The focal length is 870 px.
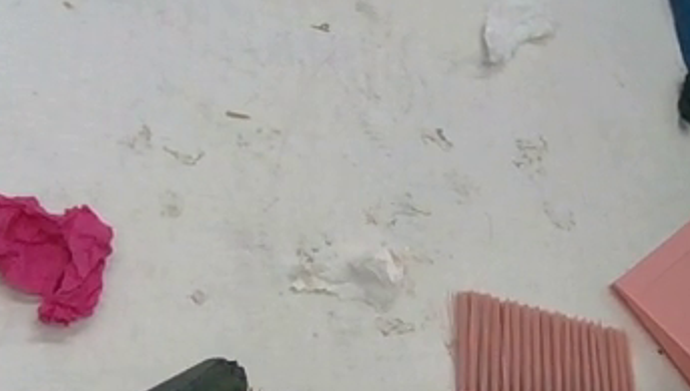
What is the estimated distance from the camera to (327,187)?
0.485 meters

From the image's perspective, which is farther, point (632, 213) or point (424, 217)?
point (632, 213)

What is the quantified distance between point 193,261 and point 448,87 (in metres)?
0.214

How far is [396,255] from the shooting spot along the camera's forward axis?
0.468 metres

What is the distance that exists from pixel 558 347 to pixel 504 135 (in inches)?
5.77

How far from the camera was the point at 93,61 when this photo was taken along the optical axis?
46.8 centimetres

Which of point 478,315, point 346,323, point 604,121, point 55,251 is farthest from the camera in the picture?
point 604,121

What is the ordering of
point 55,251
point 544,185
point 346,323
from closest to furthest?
point 55,251
point 346,323
point 544,185

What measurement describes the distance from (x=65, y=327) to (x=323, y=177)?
158 mm

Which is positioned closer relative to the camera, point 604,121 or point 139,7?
point 139,7

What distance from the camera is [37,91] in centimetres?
44.8

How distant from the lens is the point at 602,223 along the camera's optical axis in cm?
55.7

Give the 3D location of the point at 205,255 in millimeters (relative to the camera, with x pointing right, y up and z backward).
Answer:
(-65, -30, -437)

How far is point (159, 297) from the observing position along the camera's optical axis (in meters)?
0.417

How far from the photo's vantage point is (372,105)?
20.81 inches

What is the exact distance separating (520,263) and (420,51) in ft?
0.504

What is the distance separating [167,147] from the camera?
0.459 metres

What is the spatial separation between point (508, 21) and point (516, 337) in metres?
0.243

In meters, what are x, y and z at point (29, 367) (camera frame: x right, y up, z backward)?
(-0.128, -0.072, -0.380)

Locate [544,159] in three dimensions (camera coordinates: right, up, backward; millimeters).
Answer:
(132, 24, -564)

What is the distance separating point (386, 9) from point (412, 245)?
16.9 centimetres

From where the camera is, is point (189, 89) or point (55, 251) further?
point (189, 89)

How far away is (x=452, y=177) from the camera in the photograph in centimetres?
52.6
